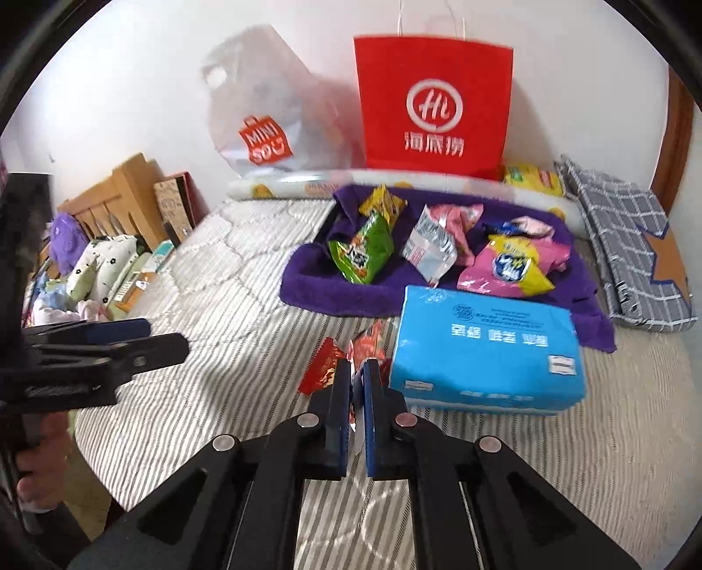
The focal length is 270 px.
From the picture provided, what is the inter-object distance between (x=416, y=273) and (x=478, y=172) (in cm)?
22.7

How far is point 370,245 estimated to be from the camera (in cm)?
27.8

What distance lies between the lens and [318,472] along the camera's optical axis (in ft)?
0.208

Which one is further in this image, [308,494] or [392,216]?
[392,216]

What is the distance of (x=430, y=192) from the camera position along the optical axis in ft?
1.189

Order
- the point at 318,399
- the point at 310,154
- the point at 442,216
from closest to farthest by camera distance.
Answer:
1. the point at 318,399
2. the point at 442,216
3. the point at 310,154

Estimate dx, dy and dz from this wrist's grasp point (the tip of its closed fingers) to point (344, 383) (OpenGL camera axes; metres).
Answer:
(-0.006, 0.004, 0.031)

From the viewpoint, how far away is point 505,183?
0.374 metres

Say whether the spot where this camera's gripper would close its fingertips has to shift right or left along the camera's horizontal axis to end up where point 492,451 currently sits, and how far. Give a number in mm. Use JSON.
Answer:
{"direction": "right", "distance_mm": 35}

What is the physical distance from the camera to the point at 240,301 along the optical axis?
30.2 cm

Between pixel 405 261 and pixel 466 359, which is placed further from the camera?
pixel 405 261

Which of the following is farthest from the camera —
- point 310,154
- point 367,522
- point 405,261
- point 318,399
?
point 310,154

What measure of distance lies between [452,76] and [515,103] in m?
0.187

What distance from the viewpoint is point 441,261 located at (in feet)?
0.885

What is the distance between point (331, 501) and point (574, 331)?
0.779ft

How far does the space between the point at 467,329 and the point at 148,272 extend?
33.48 inches

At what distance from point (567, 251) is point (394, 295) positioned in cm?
20.6

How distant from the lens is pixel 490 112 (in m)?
0.287

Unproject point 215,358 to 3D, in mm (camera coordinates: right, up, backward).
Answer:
(-148, -63, -253)

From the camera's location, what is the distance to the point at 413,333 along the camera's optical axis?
0.610ft

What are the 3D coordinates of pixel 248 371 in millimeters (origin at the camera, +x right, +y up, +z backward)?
(-105, -71, -241)

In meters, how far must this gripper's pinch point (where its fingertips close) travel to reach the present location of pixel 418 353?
0.061

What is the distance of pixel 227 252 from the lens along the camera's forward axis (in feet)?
1.214

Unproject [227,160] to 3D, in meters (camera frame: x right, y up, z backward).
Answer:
(-0.255, 0.272, -0.439)

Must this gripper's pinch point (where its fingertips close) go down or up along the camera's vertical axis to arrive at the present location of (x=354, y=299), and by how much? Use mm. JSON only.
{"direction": "up", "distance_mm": 35}

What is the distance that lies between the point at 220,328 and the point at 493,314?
0.901 ft

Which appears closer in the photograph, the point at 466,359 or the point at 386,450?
the point at 386,450
